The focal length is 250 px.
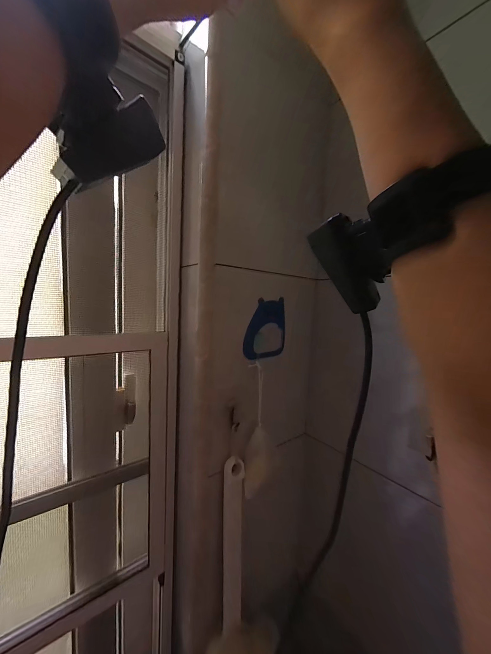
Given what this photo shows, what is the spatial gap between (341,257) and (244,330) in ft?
0.71

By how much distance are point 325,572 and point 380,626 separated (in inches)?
4.00

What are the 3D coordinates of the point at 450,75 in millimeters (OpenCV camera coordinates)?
(257, -316, 313)

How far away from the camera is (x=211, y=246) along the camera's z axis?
1.083 feet

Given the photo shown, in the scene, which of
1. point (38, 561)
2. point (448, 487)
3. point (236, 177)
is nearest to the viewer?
point (448, 487)

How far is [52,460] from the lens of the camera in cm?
34.5

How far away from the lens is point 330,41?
0.433 feet

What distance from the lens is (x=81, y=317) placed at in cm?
33.7

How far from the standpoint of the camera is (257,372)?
38.8cm

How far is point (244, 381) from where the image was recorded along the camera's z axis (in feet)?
1.26

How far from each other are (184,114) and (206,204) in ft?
0.50

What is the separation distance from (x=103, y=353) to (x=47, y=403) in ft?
0.31

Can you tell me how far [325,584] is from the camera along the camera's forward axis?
0.48 m

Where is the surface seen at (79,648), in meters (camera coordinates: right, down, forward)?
(-0.256, 0.495, 0.384)

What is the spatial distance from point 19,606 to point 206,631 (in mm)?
261

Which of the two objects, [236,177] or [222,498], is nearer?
[236,177]

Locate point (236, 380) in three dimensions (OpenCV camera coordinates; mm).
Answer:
(-13, 81, 378)

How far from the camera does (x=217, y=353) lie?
1.156 feet

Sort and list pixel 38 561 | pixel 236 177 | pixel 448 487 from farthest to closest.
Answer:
pixel 38 561 > pixel 236 177 > pixel 448 487

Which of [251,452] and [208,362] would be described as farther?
[251,452]

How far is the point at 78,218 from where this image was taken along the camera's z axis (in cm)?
31.8

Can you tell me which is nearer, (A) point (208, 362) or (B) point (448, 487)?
(B) point (448, 487)

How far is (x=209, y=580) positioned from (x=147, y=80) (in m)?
0.75
